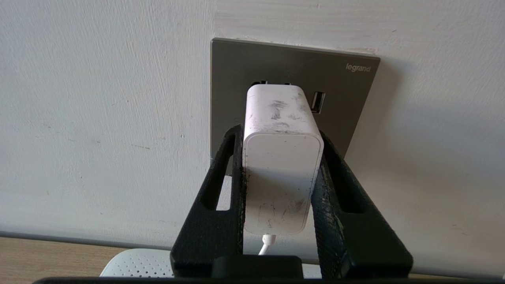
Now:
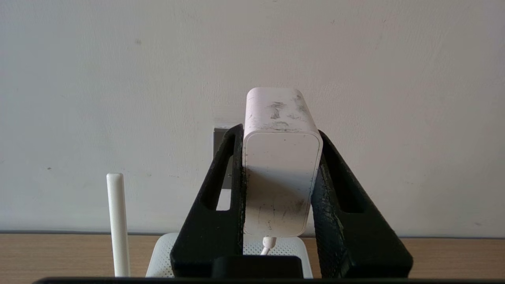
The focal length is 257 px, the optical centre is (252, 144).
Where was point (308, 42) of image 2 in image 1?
out of view
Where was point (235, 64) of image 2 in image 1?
out of view
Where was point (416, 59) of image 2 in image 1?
out of view
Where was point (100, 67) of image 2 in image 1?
out of view
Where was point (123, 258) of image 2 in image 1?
out of view
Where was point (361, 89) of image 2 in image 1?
out of view
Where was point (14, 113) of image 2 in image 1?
out of view
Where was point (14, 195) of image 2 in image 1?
out of view
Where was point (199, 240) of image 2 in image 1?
on the gripper
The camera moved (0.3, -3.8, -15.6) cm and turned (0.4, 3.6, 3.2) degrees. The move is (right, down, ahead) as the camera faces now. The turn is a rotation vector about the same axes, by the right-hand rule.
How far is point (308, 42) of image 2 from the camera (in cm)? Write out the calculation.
In image 1: out of view, so can't triangulate
Depth ≈ 26.3 cm
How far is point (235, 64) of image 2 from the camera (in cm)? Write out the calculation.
In image 1: out of view, so can't triangulate
Depth ≈ 26.6 cm
